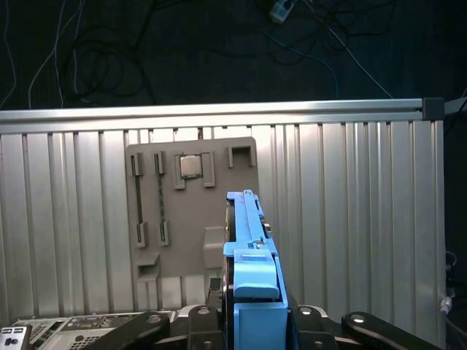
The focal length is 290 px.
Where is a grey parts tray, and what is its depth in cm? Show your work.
Pixel: (179, 181)
Endpoints: (189, 141), (198, 274)
Apparent size = √((198 − 189)² + (274 − 141)²) = 133 px
Actual size ≈ 21.6 cm
Distance from the camera = focal length × actual size ÷ apparent size = 290 × 21.6 ÷ 133 = 47.1 cm
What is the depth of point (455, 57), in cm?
135.6
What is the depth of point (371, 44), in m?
1.33
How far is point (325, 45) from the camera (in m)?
1.32
